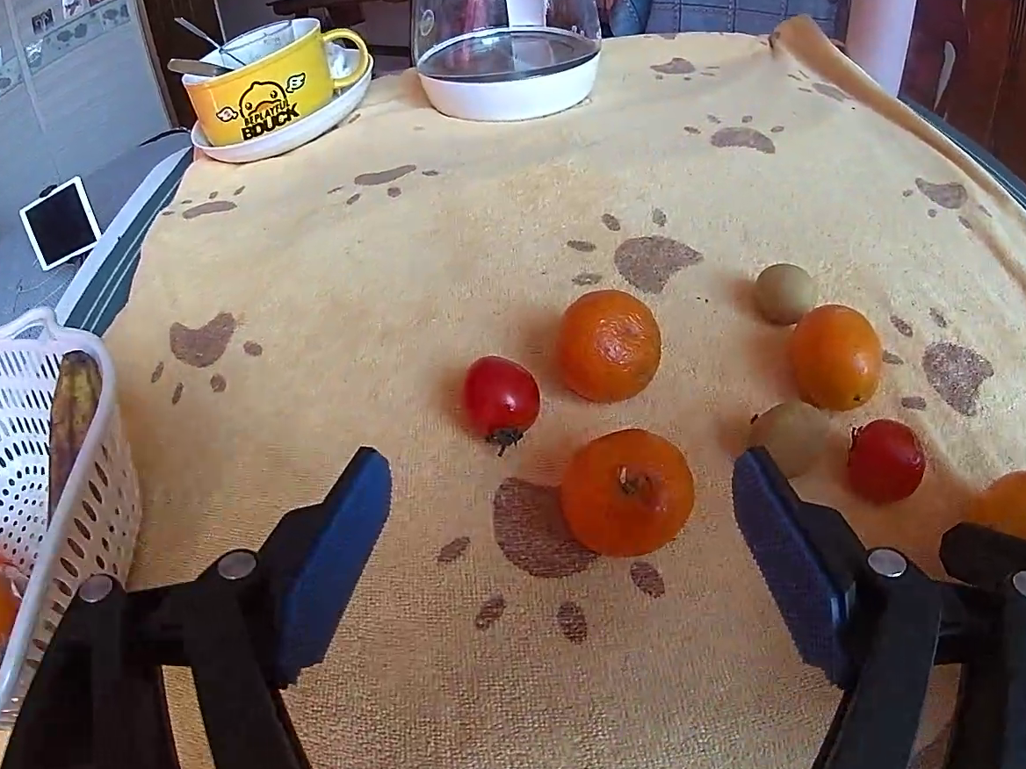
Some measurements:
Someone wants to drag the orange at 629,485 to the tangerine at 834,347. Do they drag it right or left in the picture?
right
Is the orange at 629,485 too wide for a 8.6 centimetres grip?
No.
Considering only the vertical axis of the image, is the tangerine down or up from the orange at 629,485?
up
